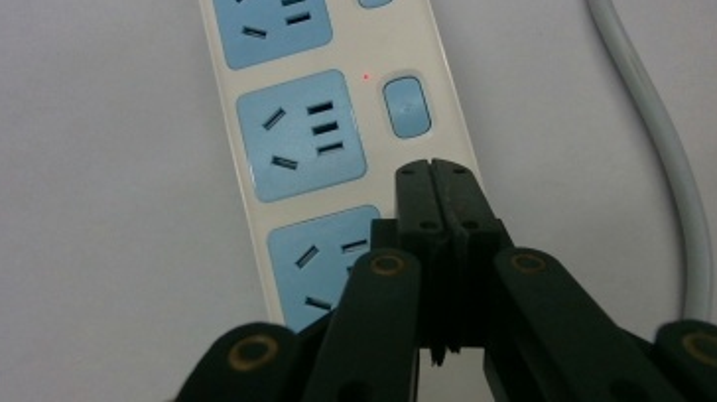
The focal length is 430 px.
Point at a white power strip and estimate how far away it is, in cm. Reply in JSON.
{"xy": [339, 93], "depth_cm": 13.0}
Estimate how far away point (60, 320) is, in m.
0.156
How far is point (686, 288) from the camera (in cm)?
14.6
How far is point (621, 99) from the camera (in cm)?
15.5
